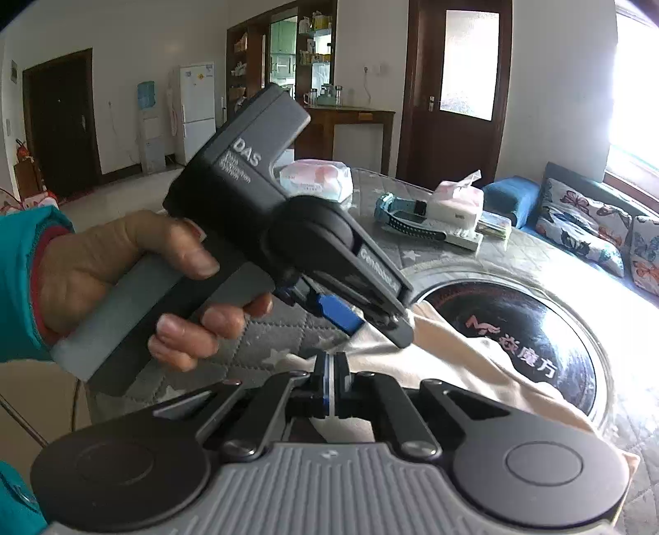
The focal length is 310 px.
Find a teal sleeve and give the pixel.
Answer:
(20, 283)

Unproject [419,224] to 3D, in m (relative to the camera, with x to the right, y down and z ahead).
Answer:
(0.141, -0.098, 0.473)

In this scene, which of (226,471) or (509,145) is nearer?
(226,471)

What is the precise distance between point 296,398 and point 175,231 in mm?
98

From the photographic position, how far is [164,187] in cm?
287.8

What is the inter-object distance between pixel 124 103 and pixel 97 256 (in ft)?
14.462

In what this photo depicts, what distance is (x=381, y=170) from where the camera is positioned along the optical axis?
2.643 metres

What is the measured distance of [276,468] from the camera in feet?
0.161

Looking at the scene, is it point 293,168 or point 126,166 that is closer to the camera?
point 293,168

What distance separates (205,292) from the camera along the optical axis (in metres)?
0.152

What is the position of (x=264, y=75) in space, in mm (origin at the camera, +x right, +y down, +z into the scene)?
(-987, -3042, 3576)

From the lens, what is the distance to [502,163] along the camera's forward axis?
1810 mm

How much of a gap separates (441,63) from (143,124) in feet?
12.022

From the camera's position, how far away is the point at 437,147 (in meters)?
2.328

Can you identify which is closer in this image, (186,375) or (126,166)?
(186,375)

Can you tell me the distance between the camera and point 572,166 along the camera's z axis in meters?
1.422

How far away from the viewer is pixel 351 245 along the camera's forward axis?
0.151m

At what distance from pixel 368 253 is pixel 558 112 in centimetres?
219.3
